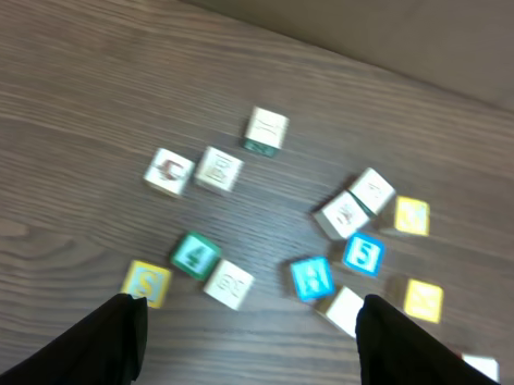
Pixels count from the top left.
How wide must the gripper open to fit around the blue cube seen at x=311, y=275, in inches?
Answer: ~1.2 inches
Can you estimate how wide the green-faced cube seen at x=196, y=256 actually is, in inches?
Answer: ~1.2 inches
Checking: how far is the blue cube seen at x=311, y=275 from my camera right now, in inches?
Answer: ~11.5 inches
